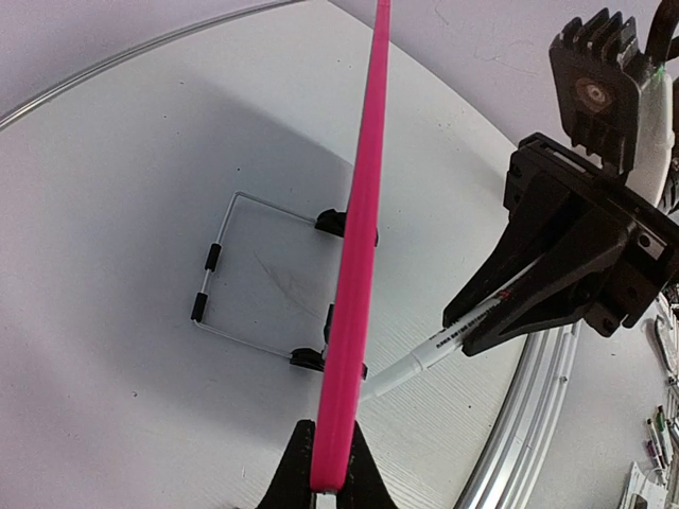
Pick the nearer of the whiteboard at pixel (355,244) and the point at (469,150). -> whiteboard at pixel (355,244)
